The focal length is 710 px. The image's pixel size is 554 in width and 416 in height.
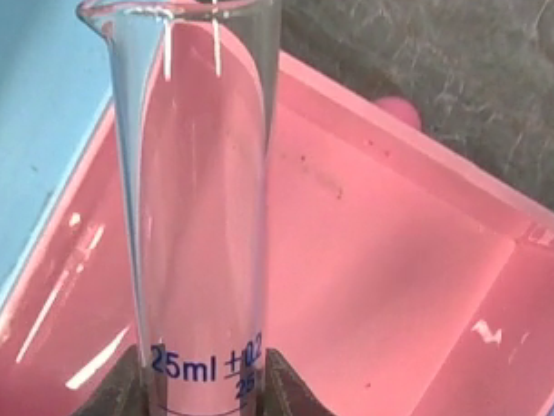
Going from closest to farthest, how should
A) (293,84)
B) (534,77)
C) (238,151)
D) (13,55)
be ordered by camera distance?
(238,151) < (293,84) < (13,55) < (534,77)

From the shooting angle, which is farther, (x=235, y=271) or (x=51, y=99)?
(x=51, y=99)

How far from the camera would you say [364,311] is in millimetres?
267

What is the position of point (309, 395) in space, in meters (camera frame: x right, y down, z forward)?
(0.005, 0.030, 0.112)

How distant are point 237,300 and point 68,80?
16.2 centimetres

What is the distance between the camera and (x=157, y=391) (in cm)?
11.9

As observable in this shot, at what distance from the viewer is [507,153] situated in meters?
0.270

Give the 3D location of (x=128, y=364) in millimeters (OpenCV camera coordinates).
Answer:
(-27, 29, 126)

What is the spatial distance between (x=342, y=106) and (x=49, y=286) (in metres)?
0.129

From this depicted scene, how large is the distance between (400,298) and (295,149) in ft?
0.223

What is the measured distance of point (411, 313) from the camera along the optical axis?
0.882 feet

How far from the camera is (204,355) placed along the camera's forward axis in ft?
0.375

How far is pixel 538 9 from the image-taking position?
0.870 feet

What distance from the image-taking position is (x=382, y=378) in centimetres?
27.1

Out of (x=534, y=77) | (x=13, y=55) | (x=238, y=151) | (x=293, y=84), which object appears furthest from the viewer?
(x=534, y=77)

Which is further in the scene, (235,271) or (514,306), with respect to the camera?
(514,306)

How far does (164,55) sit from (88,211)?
164mm

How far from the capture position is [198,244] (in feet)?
0.351

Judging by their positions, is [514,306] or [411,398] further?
[411,398]

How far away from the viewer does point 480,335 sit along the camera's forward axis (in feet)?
0.848

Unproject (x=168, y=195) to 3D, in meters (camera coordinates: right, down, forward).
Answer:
(-0.016, -0.002, 0.104)

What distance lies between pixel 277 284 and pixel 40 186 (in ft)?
0.305

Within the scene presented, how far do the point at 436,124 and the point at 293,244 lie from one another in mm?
68
